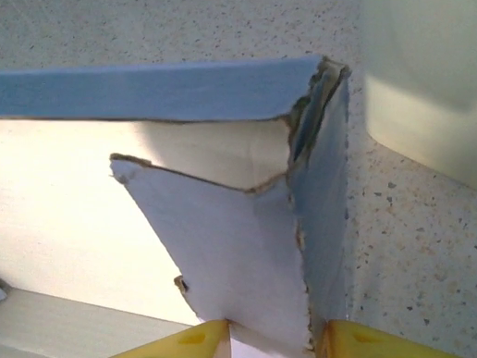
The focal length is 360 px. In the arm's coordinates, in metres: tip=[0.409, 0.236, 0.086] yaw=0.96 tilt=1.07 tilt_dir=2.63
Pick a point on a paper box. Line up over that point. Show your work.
Paper box: at (226, 152)
Where the gripper would land: (277, 338)
Gap right in the picture ≈ 0.001 m
Gap up in the picture ≈ 0.016 m
Picture right, in the arm's axes = (cos(yaw), sin(yaw)) = (cos(0.96), sin(0.96)) = (0.574, 0.819)
Picture up, in the arm's axes = (-sin(yaw), cos(yaw)) = (-0.819, 0.574)
Move = gap right × picture right + gap up × picture up = 0.001 × (0.574, 0.819) + 0.016 × (-0.819, 0.574) = (-0.013, 0.010) m
New position = tip + move = (0.409, 0.236) + (-0.013, 0.010) = (0.396, 0.246) m
Distance to move = √((-0.013)² + 0.010²) = 0.016 m
Lined up before moving (within 0.02 m)? 0.016 < 0.02, so yes
